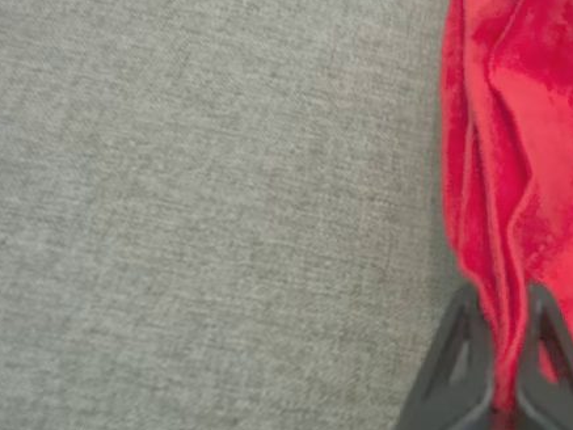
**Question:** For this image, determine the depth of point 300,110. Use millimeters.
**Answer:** Approx. 155 mm

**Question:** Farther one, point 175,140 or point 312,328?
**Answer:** Point 175,140

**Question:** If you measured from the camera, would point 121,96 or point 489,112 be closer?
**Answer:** Point 489,112

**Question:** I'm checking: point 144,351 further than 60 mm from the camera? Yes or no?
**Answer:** Yes

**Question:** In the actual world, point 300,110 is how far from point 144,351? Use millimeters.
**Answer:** Approx. 63 mm

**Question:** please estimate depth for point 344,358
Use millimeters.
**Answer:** Approx. 125 mm

